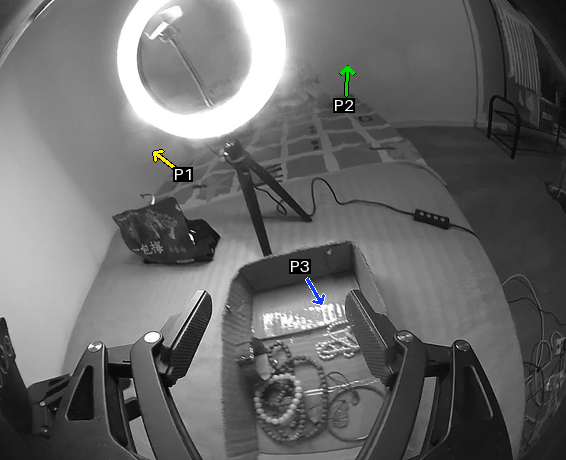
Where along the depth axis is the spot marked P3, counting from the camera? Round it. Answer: ~28 cm.
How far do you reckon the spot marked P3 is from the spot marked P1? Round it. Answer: ~99 cm.
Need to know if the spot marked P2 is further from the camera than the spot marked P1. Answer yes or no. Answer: Yes.
